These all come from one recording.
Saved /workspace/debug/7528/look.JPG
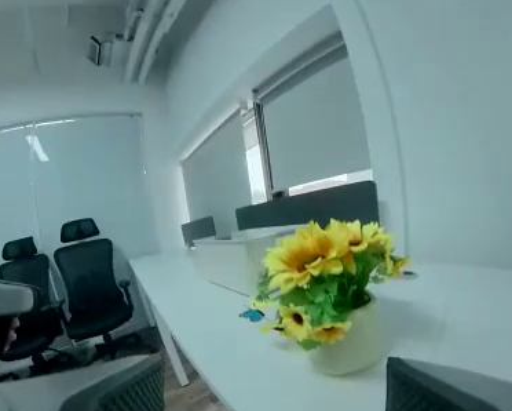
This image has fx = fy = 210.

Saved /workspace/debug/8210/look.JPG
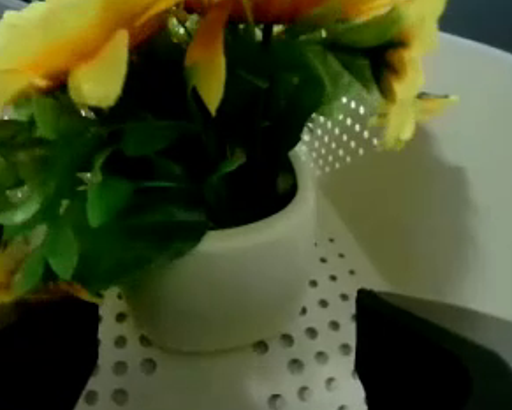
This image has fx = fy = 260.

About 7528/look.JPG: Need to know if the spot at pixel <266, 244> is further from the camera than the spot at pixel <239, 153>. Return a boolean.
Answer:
False
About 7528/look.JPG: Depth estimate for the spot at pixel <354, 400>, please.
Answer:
Roughly 127 mm.
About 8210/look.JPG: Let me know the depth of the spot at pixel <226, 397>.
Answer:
111 mm.
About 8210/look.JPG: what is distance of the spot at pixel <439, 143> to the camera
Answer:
It's 112 mm away.
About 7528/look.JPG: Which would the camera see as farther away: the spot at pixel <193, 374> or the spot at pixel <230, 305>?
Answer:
Farther: the spot at pixel <193, 374>
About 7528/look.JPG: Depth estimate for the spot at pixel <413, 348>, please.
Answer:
Its depth is about 171 mm.
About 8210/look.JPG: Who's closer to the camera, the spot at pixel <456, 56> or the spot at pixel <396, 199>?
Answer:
The spot at pixel <456, 56> is nearer.
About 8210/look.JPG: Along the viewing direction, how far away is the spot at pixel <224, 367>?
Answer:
It's about 123 mm away.
